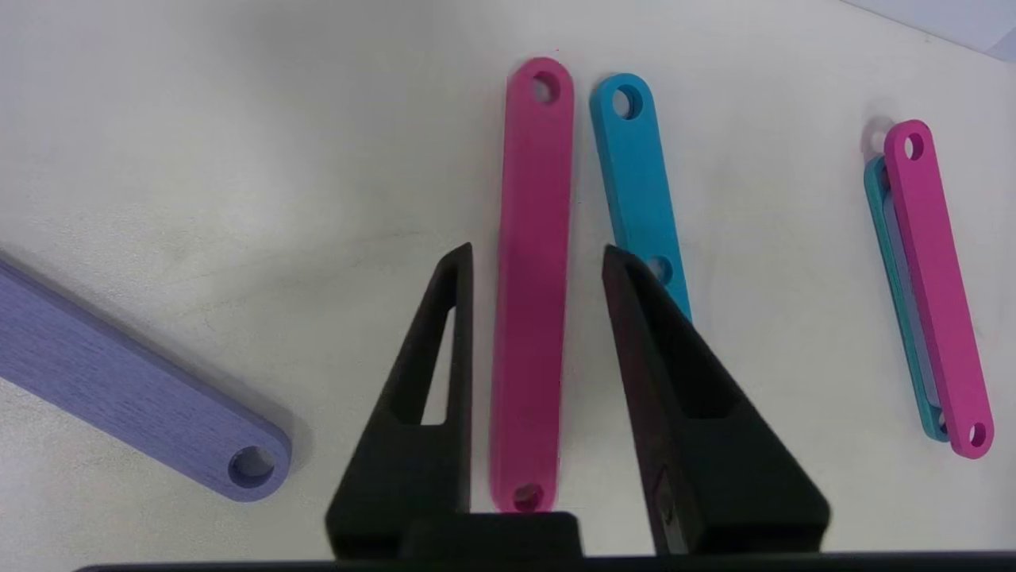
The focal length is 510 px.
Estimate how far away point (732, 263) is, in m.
0.171
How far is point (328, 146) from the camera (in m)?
0.133
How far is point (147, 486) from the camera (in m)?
0.123
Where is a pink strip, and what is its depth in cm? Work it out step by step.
Position in the image: (537, 116)
Endpoints: (498, 283), (565, 286)
Apparent size = √((565 - 498)² + (286 - 283)²) = 67 px
Real size ≈ 1.9 cm
Depth = focal length · real size / apparent size = 510 · 1.9 / 67 = 14.5 cm
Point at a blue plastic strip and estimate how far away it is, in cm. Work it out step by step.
Position in the image: (629, 148)
Endpoints: (608, 205), (670, 194)
Apparent size = √((670 - 608)² + (205 - 194)²) = 63 px
Real size ≈ 1.9 cm
Depth = focal length · real size / apparent size = 510 · 1.9 / 63 = 15.4 cm
